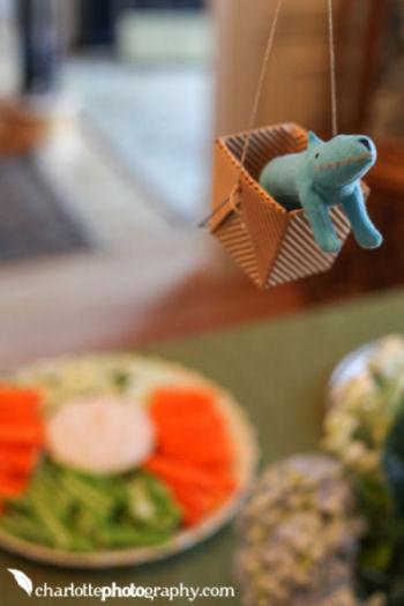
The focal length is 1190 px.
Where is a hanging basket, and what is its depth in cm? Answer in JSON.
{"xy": [262, 215], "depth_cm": 89.7}
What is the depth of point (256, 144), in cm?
96.3
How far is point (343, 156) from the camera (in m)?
0.82
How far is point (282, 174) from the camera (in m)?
0.90
